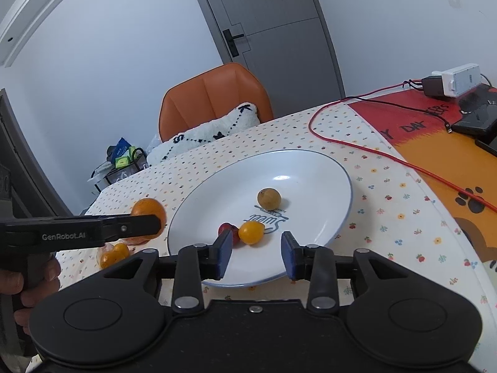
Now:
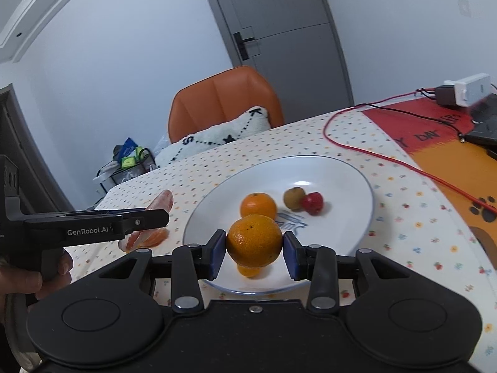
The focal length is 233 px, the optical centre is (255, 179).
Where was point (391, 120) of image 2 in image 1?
[378, 112]
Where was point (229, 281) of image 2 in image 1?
hidden
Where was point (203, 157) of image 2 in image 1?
[192, 155]
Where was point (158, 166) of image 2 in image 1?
[150, 165]
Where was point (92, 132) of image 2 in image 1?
[85, 134]
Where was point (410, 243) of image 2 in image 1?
[391, 235]
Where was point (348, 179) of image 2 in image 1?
[329, 172]
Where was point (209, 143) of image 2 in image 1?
[199, 140]
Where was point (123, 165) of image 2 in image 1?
[117, 165]
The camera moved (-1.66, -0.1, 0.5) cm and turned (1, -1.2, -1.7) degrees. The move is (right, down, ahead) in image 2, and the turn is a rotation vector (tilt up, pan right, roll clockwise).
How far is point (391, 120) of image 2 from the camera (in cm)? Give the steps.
Match in image 1: (378, 112)
Lens distortion: too large to triangulate
Depth ≈ 40.7 cm
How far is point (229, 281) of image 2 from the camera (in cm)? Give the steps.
Match in image 1: hidden, so can't triangulate
Depth ≈ 19.7 cm
